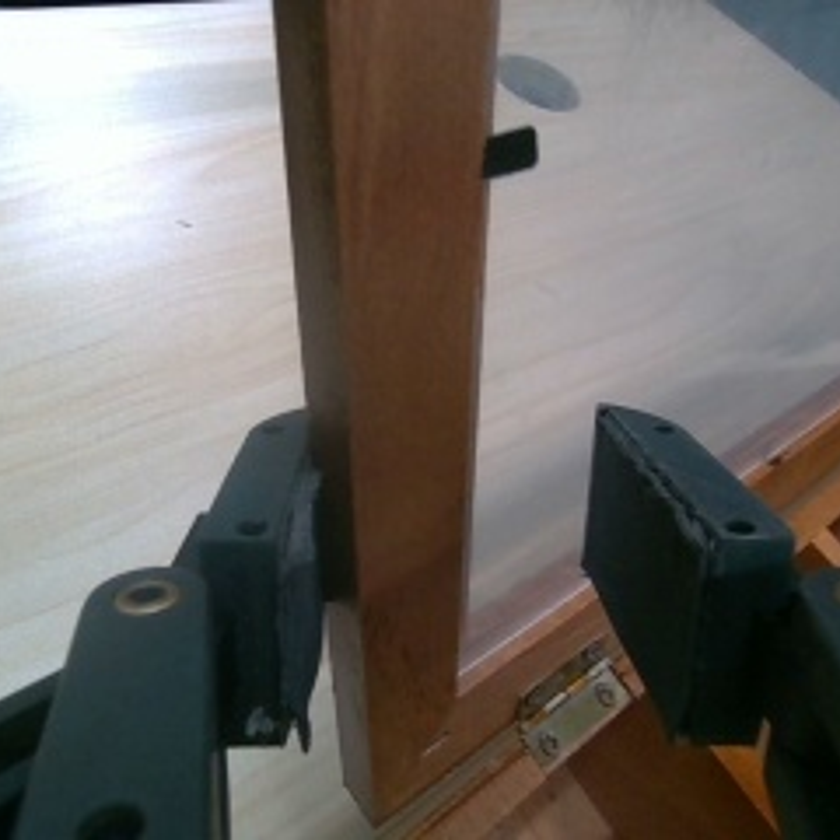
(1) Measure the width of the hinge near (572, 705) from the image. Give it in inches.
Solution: 0.5 inches
